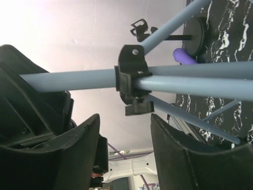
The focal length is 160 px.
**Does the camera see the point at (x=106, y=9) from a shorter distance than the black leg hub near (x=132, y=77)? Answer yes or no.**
No.

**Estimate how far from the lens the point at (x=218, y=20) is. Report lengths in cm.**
Approx. 38.4 centimeters.

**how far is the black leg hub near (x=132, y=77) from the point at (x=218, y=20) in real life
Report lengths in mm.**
Approx. 376 millimeters.

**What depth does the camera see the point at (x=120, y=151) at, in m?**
Approx. 0.874 meters.

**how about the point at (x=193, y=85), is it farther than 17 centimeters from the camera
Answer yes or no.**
No.

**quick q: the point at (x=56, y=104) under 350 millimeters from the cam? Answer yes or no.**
Yes.

